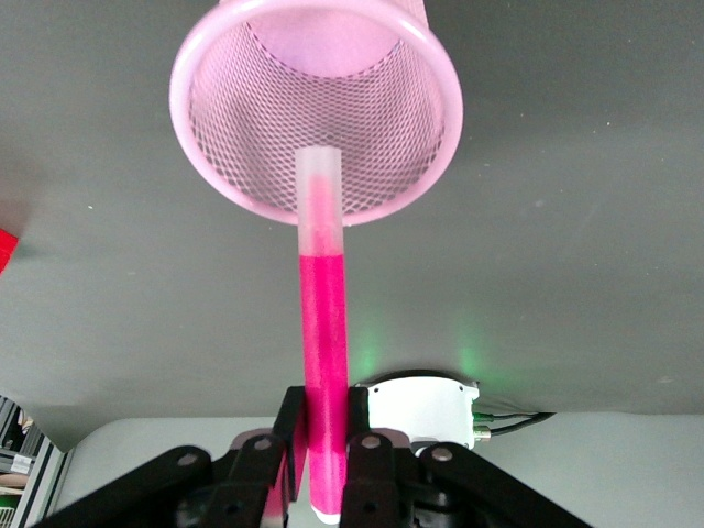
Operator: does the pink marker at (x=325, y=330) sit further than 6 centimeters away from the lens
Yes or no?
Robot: yes
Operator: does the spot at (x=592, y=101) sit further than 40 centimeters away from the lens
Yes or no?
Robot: no
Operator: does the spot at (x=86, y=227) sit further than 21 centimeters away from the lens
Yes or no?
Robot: yes
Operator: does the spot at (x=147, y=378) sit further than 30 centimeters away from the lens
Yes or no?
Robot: yes
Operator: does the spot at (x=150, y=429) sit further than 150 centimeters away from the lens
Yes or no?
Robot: no
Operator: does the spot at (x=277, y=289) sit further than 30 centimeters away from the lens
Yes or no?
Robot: yes
